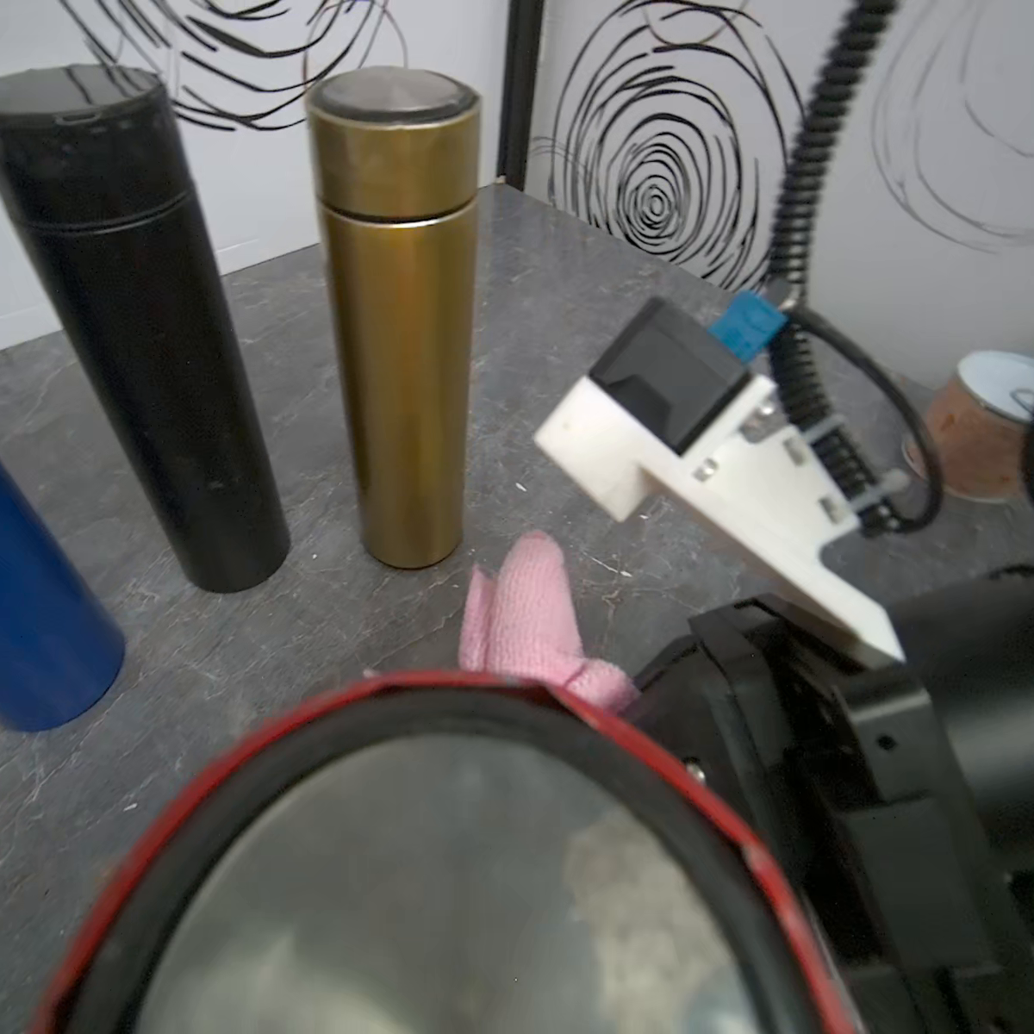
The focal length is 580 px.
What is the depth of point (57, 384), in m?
0.456
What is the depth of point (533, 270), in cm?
58.8
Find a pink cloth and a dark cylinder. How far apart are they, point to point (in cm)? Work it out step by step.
Pink cloth: pixel (523, 637), depth ≈ 16.7 cm
Dark cylinder: pixel (75, 131), depth ≈ 17.5 cm
Difference across the image ≈ 19.6 cm
Depth difference = 17.5 - 16.7 = 0.8 cm
Distance = √(difference across the image² + depth difference²) = √(19.6² + 0.8²) = 19.6 cm
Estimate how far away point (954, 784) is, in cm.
9.8
